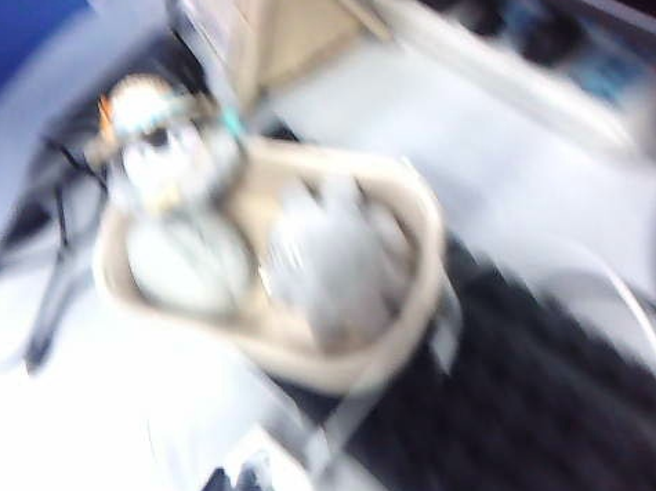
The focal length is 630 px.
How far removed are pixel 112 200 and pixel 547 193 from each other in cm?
26.3

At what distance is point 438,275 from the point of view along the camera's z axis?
0.291m

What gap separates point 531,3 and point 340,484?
0.314 metres

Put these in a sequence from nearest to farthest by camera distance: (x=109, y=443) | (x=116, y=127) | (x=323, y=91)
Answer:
(x=116, y=127)
(x=109, y=443)
(x=323, y=91)

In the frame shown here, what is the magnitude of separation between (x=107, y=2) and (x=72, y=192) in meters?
0.156

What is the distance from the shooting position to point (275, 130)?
42.0 centimetres

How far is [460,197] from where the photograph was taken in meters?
0.407

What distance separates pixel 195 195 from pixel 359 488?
0.182 meters

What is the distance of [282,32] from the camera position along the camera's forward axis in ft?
1.331

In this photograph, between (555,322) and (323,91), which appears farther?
(323,91)

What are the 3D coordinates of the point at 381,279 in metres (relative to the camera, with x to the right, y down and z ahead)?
(0.026, 0.016, 0.303)

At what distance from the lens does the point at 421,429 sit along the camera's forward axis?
0.320m

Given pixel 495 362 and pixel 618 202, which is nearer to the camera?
pixel 495 362

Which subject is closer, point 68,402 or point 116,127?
point 116,127

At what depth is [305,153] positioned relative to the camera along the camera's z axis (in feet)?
1.115

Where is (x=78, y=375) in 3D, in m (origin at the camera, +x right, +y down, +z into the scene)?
(-0.163, 0.085, 0.404)

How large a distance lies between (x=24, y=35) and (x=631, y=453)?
496 millimetres

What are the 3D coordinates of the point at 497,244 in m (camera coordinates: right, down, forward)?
(0.103, -0.001, 0.389)

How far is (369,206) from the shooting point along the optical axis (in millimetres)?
320

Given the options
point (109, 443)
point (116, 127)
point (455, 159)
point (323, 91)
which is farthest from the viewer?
point (323, 91)

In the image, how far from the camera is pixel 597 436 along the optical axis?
0.302 meters

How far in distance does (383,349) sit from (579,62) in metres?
0.231

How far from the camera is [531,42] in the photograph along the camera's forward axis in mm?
391
